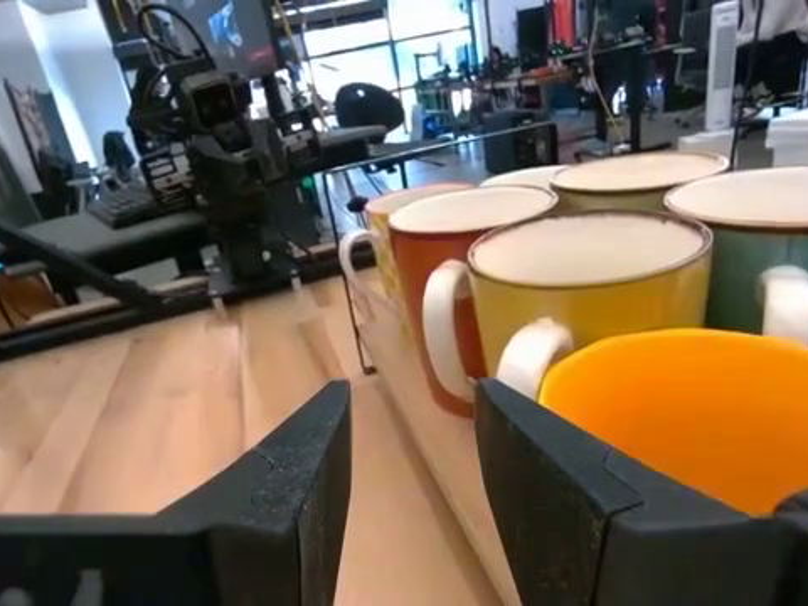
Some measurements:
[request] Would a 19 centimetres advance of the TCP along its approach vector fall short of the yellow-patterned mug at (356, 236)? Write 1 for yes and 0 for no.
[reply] 1
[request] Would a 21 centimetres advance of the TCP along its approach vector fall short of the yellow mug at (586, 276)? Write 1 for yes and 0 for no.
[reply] 0
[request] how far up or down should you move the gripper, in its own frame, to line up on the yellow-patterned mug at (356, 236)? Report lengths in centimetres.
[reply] down 3.8 centimetres
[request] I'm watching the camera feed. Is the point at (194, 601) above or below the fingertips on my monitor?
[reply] below
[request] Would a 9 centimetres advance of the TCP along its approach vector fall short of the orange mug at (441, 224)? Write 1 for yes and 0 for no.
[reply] 1
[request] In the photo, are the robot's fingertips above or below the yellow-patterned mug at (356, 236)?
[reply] below
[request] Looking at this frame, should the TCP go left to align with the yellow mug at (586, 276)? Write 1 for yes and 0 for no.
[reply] 0
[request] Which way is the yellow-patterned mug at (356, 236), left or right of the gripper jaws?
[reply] left
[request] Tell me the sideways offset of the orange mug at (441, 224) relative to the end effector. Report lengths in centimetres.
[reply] right 2.9 centimetres
